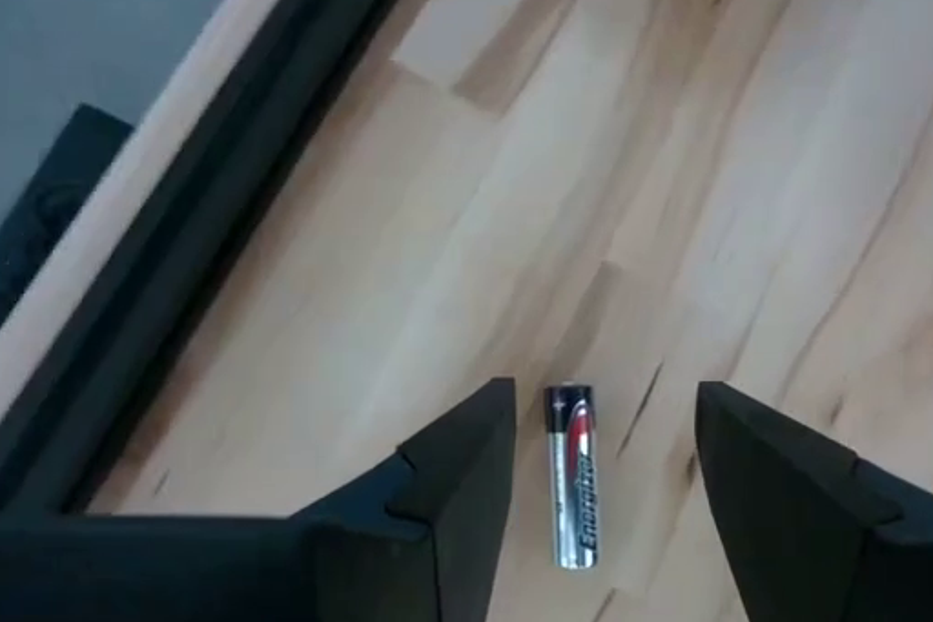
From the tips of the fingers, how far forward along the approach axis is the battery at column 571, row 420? 4.5 cm.
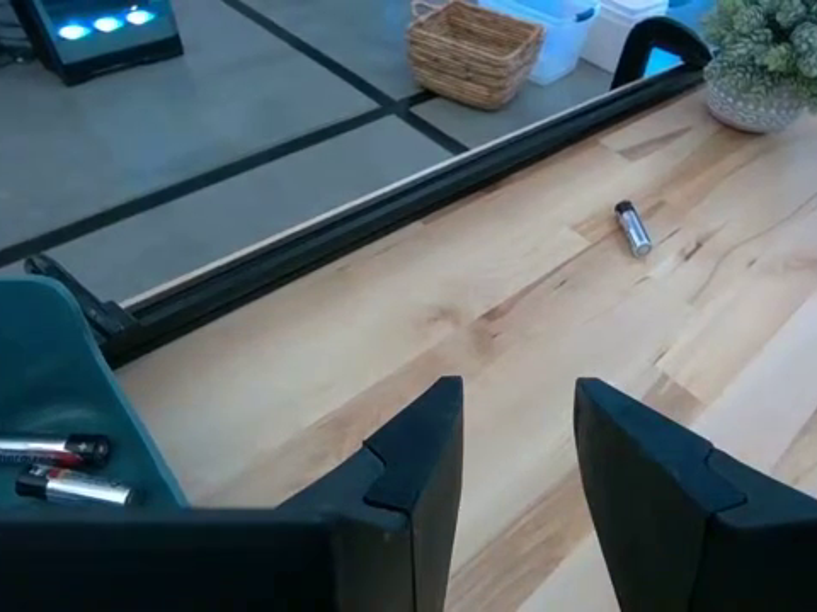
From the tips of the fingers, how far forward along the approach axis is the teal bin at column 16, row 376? 12.4 cm.
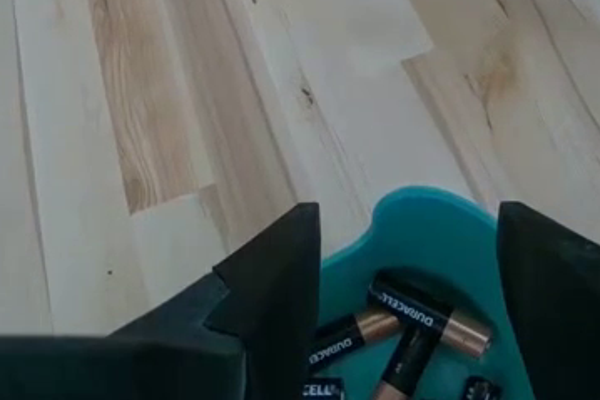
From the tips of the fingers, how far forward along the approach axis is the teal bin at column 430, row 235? 7.1 cm.
